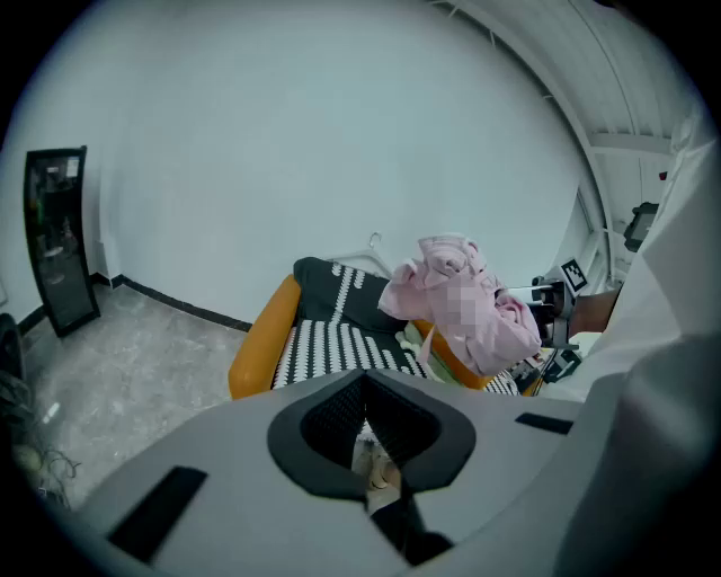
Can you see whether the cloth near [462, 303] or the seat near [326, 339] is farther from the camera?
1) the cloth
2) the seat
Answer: 2)
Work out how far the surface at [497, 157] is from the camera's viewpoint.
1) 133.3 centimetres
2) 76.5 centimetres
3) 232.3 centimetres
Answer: 2)
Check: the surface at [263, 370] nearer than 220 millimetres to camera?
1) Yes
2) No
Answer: 2)
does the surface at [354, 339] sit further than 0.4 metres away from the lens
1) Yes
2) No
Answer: 1)
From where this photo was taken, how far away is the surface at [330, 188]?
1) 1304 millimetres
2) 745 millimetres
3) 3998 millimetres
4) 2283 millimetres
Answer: 2)
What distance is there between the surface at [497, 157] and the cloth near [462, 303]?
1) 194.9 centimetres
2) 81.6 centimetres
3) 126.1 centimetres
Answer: 3)
